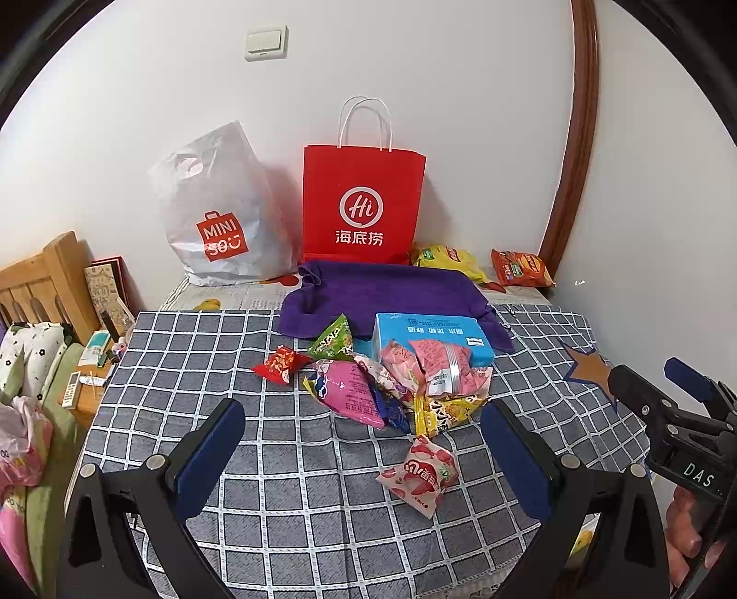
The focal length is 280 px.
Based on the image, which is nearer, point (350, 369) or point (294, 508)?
point (294, 508)

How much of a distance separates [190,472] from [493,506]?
0.293 meters

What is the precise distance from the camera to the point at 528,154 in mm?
549

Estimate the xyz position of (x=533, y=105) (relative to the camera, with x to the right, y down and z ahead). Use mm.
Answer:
(426, -539, 457)

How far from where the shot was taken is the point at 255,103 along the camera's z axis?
0.430m

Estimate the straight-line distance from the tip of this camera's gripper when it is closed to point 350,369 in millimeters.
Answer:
166

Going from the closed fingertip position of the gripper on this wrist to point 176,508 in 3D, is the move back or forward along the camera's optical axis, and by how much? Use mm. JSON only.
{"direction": "back", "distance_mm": 81}

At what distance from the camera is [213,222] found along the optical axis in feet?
1.483

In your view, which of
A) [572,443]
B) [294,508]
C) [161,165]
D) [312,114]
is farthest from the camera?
[312,114]

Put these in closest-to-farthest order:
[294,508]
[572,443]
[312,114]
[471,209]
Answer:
[294,508] → [572,443] → [312,114] → [471,209]

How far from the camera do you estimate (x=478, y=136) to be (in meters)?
0.522

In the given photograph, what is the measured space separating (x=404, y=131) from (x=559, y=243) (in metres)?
0.543

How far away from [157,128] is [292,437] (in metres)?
0.700

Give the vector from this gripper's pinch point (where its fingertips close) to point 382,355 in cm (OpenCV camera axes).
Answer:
(2.1, 0.5, 17.9)

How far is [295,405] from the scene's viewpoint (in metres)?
0.322

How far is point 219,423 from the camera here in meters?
0.082

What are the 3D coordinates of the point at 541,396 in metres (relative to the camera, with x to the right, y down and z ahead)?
(0.270, 0.115, 0.356)

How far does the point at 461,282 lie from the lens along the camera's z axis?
0.569 m

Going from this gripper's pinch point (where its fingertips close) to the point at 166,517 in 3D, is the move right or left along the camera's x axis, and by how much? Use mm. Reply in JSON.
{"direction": "left", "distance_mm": 46}

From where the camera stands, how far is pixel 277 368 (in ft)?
1.120

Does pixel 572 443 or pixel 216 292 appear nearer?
pixel 572 443

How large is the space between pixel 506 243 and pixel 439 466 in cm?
67.3

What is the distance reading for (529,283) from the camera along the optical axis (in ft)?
2.175

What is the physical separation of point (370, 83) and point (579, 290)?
0.734 meters

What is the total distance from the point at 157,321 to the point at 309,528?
399mm

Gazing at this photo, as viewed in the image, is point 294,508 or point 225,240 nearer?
point 294,508

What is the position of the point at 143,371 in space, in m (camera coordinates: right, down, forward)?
(-0.319, 0.074, 0.316)
